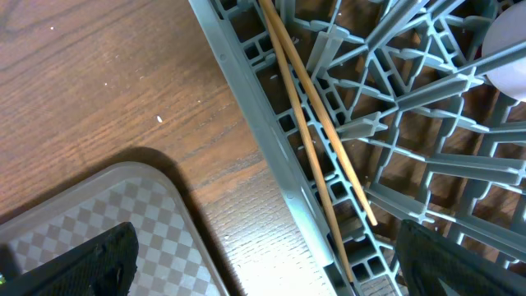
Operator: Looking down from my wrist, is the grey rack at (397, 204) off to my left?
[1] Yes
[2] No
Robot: 2
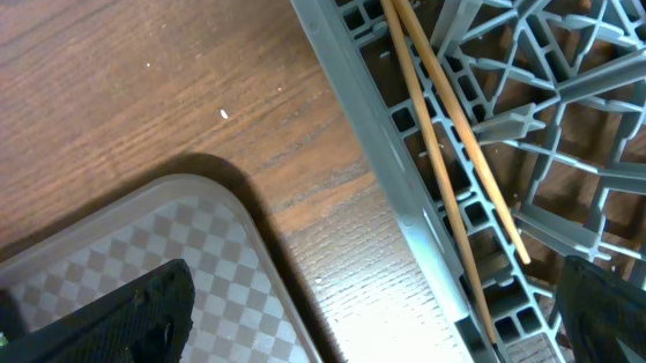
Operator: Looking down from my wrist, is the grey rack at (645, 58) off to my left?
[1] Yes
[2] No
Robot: 2
